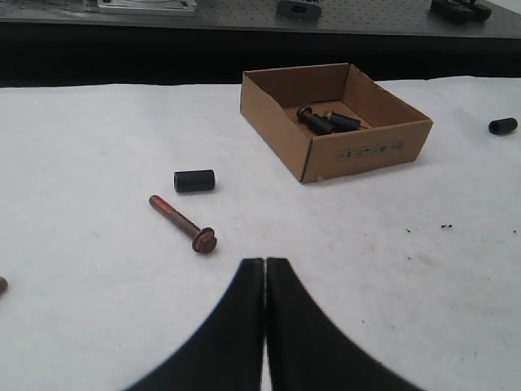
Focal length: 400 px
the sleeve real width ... 18 mm
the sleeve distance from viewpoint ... 340 mm
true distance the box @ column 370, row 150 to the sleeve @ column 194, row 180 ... 175 mm
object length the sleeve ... 34 mm
